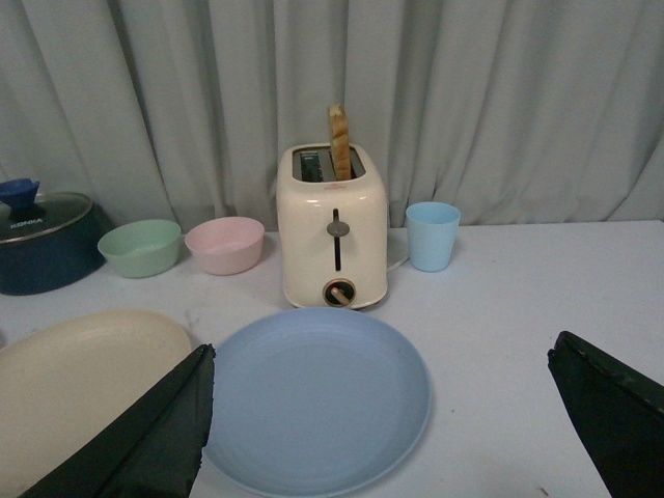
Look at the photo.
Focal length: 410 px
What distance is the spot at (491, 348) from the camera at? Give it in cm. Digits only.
47.2

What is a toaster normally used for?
A toaster is used to brown slices of bread with heat.

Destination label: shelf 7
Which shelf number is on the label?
The label gives shelf 7.

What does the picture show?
A white table in front of a grey curtain holds a cream appliance with slots on top, along with plates, bowls, a cup and a lidded pot, with dark gripper fingers at the edges.

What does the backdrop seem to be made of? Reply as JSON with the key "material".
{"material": "fabric"}

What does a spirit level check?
A spirit level checks whether a surface is perfectly horizontal or vertical.

